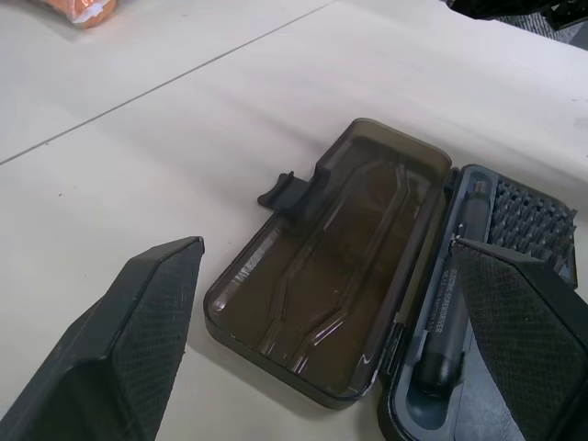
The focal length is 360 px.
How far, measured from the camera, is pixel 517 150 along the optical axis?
0.306 m

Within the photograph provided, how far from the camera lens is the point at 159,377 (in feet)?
0.232

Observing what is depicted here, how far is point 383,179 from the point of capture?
0.240 meters

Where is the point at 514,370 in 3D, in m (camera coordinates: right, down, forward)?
(0.045, 0.030, 0.072)

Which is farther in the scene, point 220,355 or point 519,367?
point 220,355

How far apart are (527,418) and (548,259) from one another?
17.4 cm

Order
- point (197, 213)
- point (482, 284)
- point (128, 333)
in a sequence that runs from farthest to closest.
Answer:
point (197, 213) > point (482, 284) > point (128, 333)

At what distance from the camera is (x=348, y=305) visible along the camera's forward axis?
0.172 m

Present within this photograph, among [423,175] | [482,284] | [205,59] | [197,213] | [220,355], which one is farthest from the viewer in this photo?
[205,59]

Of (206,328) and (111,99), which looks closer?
(206,328)

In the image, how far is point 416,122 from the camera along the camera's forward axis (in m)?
0.305

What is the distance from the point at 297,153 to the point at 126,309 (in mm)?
198

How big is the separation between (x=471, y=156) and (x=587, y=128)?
7.01 inches

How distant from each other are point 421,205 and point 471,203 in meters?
0.032

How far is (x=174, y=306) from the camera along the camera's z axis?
8.0 centimetres

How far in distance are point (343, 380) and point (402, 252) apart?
82 millimetres

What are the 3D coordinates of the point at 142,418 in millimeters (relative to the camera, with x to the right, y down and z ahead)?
(-27, 35, 64)

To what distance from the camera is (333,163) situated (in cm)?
24.1

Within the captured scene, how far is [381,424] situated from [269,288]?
73 millimetres

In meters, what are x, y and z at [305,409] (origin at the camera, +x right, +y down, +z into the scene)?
(0.005, 0.074, 0.141)

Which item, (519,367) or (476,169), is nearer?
(519,367)

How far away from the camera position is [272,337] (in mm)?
154

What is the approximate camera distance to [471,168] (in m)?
0.254
